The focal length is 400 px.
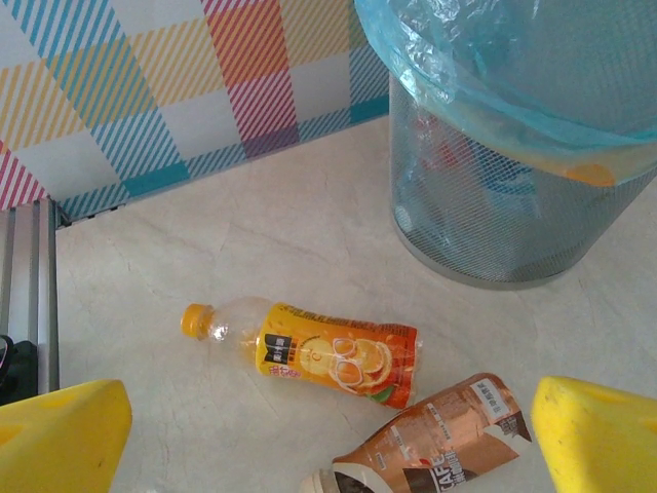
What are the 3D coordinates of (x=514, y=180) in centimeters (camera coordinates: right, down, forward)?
(12.9, -4.6, 27.1)

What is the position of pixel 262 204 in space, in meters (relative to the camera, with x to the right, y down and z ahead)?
(-0.074, -0.052, 0.488)

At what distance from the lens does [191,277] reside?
0.432 meters

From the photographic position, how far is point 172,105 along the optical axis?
504mm

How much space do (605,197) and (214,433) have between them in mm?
353

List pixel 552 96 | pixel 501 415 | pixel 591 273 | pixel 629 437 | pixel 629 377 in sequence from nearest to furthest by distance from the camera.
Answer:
pixel 629 437 → pixel 552 96 → pixel 501 415 → pixel 629 377 → pixel 591 273

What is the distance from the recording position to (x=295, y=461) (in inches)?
12.50

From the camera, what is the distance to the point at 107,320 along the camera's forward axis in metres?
0.408

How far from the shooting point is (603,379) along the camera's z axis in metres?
0.337

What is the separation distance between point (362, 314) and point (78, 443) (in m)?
0.327

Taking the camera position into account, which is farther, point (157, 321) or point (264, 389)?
point (157, 321)

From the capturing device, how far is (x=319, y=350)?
1.021 ft

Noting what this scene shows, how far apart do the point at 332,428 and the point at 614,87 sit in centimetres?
29.7

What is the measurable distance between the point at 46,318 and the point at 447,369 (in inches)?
15.86

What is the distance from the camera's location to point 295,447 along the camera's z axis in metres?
0.324

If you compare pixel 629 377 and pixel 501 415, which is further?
pixel 629 377

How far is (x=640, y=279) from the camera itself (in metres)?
0.390

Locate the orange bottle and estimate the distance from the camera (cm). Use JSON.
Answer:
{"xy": [334, 357], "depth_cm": 30.8}
